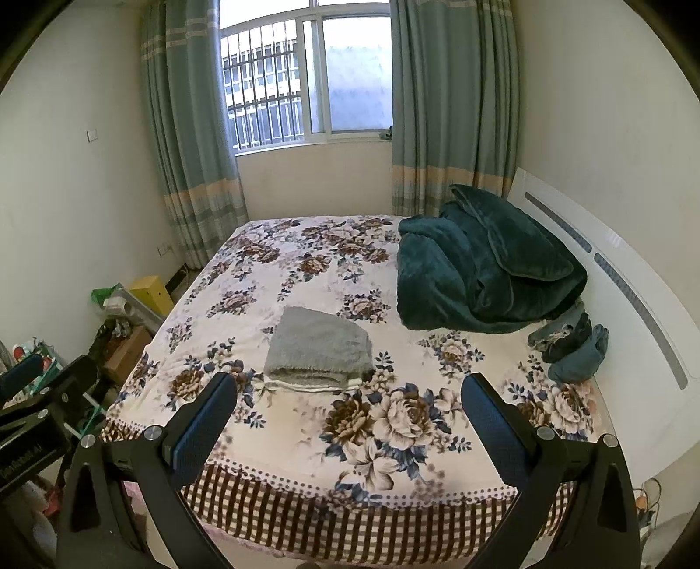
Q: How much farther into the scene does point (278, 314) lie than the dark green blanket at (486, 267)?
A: 160 mm
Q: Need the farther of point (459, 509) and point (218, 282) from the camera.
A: Point (218, 282)
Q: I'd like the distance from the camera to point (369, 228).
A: 1487 mm
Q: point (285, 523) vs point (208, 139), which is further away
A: Point (208, 139)
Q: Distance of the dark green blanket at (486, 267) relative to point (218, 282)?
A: 1214 mm
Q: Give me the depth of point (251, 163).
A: 1832 mm
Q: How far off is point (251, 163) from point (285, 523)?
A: 2181 mm
